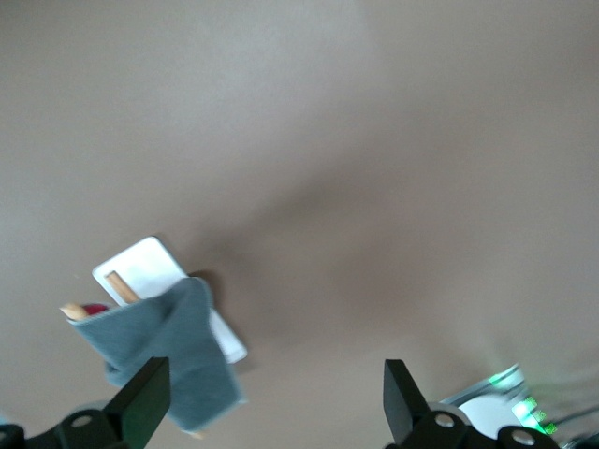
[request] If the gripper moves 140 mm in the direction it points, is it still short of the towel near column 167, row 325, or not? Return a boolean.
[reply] True
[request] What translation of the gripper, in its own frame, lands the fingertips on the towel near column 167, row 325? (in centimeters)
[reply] Left 15 cm, down 7 cm, forward 24 cm.
